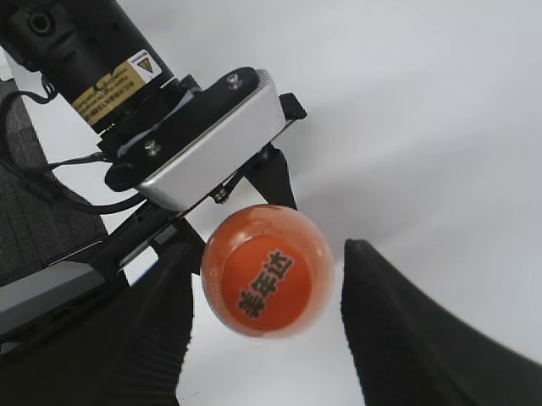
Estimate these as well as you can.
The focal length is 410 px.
Can you estimate how long the label at (117,86) is? -> close to 0.049 m
How far is the label at (117,86) from where the picture was taken? -> Depth: 0.218 m.
